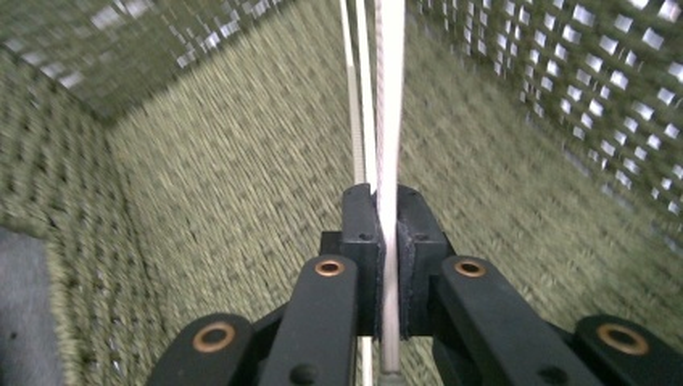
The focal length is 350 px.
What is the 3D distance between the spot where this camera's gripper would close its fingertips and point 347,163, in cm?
11.4

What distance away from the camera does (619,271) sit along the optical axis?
16.8 cm

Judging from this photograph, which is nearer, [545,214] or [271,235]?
[545,214]

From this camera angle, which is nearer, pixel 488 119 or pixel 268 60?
pixel 488 119

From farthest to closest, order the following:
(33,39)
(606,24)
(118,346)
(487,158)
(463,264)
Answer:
(33,39)
(487,158)
(118,346)
(606,24)
(463,264)

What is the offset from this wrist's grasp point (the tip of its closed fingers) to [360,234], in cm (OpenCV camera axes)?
(-0.5, 0.2, -3.1)

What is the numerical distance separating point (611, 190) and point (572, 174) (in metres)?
0.019

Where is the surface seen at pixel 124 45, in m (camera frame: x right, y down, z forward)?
(-0.159, -0.108, 0.253)

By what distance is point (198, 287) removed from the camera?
0.216m

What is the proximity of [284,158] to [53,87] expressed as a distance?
0.174 m

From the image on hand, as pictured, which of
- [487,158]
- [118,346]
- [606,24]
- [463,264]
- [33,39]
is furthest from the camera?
[33,39]

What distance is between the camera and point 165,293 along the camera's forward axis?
220 mm

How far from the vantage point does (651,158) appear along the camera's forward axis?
153mm

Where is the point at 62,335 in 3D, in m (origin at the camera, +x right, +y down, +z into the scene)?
(-0.117, 0.060, 0.145)

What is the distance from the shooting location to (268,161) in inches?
9.37

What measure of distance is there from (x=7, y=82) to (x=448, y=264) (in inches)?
10.59

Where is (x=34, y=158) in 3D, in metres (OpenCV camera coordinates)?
(-0.168, -0.019, 0.189)

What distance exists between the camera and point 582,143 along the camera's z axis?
18.5 centimetres

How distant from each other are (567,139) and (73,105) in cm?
33.1

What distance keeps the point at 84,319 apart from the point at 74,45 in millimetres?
190

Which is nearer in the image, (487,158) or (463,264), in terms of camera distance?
(463,264)

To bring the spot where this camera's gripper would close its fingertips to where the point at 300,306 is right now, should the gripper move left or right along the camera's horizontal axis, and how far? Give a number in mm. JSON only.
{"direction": "left", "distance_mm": 17}

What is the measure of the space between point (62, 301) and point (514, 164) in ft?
0.772

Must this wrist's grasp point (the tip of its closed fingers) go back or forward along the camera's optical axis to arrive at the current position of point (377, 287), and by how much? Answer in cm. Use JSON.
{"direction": "back", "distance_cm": 3.0}

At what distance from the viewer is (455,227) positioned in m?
0.194

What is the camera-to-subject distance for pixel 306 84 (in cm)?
25.5

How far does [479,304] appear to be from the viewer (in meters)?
0.062
